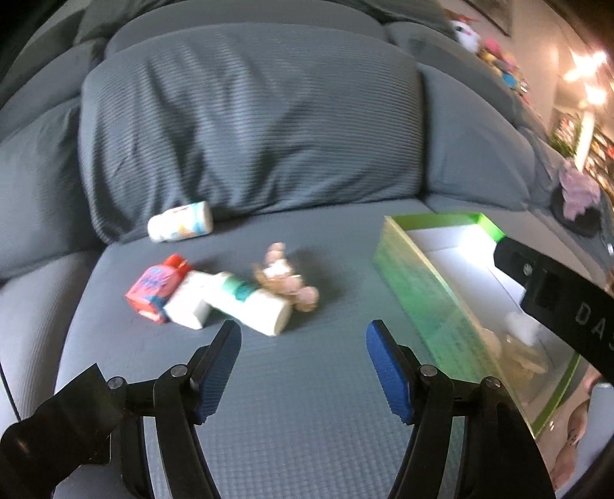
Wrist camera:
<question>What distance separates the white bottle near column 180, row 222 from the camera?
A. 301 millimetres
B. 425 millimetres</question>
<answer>A</answer>
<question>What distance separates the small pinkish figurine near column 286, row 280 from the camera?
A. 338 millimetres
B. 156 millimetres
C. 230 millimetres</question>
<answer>C</answer>
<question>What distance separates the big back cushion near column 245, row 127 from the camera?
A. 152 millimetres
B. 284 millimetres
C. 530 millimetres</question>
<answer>B</answer>
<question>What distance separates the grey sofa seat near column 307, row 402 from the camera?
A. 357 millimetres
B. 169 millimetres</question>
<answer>B</answer>
